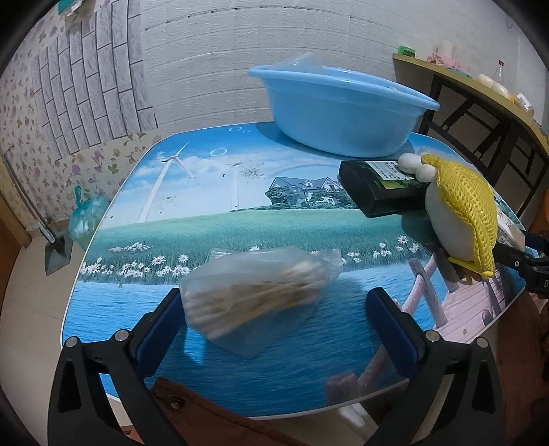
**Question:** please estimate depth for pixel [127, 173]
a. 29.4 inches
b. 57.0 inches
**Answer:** a

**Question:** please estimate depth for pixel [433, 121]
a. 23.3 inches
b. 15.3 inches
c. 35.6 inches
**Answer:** a

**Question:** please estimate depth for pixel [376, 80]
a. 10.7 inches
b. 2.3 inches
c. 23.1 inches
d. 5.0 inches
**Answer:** a

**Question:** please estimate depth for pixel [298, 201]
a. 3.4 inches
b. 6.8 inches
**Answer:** b

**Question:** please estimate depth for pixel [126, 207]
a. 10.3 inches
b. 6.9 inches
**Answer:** b

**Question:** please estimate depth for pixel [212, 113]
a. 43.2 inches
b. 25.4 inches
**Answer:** b

